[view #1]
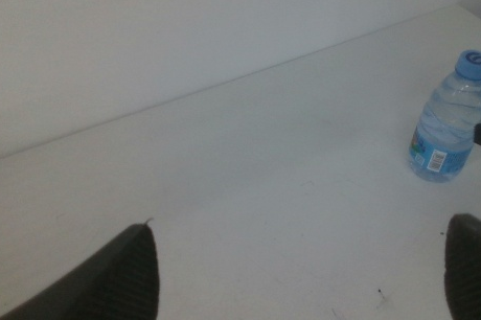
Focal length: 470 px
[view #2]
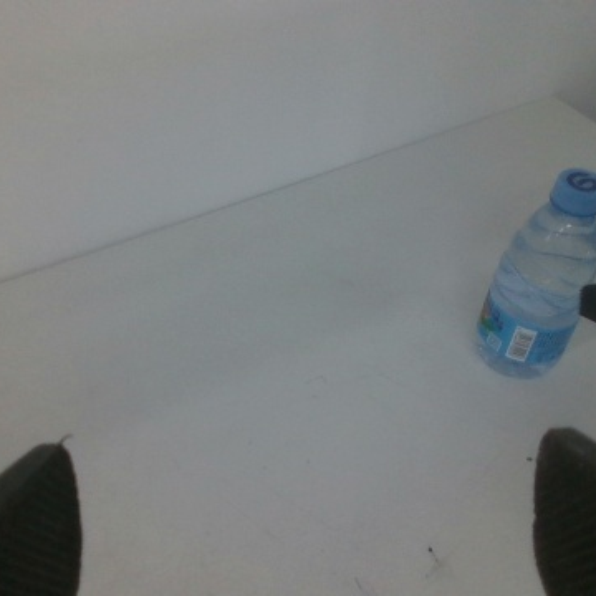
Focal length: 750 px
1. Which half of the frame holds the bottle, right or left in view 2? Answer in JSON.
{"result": "right"}
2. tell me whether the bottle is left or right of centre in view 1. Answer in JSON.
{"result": "right"}
